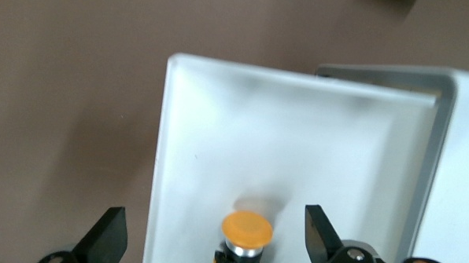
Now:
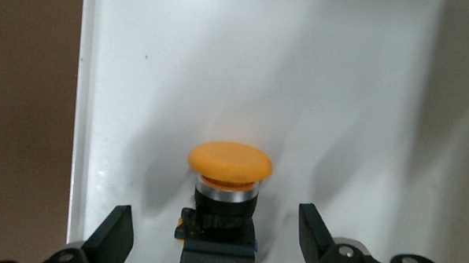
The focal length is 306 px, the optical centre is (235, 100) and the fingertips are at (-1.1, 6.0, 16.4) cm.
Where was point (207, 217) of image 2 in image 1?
out of view
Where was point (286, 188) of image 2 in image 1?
[281, 242]
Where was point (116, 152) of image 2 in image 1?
[173, 214]
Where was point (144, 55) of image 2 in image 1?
[194, 155]
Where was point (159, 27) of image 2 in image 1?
[205, 139]
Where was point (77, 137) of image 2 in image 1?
[151, 206]
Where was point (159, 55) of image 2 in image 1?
[204, 155]
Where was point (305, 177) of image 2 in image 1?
[294, 235]
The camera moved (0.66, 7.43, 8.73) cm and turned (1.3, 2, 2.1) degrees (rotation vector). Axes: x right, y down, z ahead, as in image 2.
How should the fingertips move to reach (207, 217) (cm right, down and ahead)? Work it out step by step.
In image 1: out of view, so can't triangulate
Depth by eye ≈ 13.7 cm
Right of the camera = (x - centre x) × depth / focal length = (207 - 235) × 13.7 / 306 = -1.3 cm
Down from the camera = (y - centre y) × depth / focal length = (217 - 100) × 13.7 / 306 = 5.2 cm
From the fingertips = (right, down, depth) - fingertips = (-1.3, 5.2, 13.7) - (-1.1, 6.0, 16.4) = (-0.2, -0.8, -2.7) cm
Is that point where the fingertips would close? maybe
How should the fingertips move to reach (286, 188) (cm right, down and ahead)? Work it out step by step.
In image 1: (281, 242)
Lens distortion: small
Without the rotation = (281, 242) rotated by (-1.3, -2, -2.1) degrees = (276, 248)
Disparity in y = 248 - 188 = 60 px
Pixels from centre = 248 - 100 = 148 px
Depth = (focal length × move down - pixels from centre × move ahead) / disparity = (306 × 7.43 - 148 × 8.73) / 60 = (2273.58 - 1292.04) / 60 = 981.54 / 60 = 16.4 cm
Right of the camera = (x - centre x) × depth / focal length = (286 - 235) × 16.4 / 306 = 2.7 cm
Down from the camera = (y - centre y) × depth / focal length = (188 - 100) × 16.4 / 306 = 4.7 cm
From the fingertips = (right, down, depth) - fingertips = (2.7, 4.7, 16.4) - (-1.1, 6.0, 16.4) = (3.8, -1.3, 0.0) cm
Is that point where the fingertips would close? maybe
